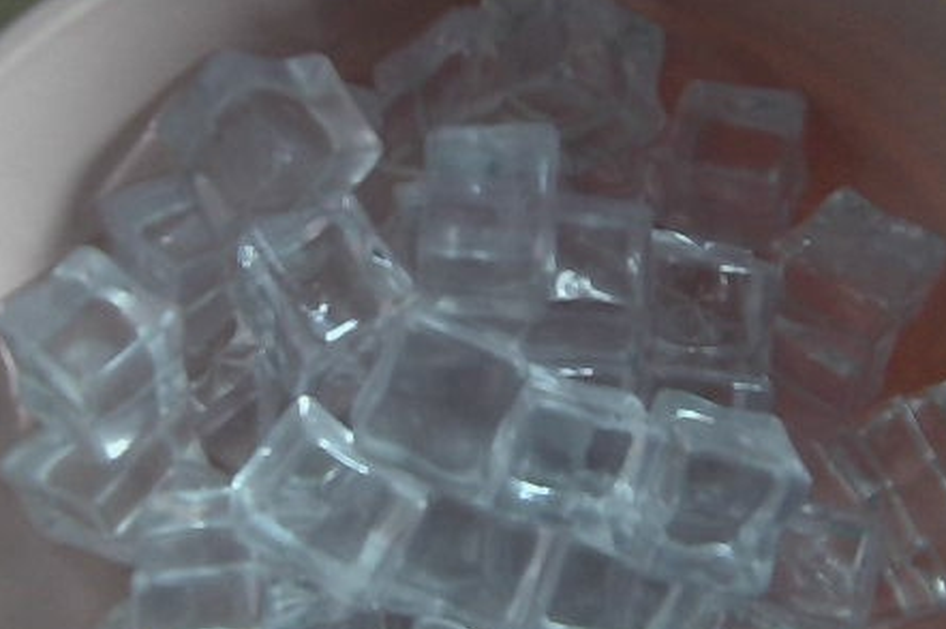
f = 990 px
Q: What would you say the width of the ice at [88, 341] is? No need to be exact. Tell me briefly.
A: To fit around the ice at [88, 341], the fingers should spread 3 centimetres.
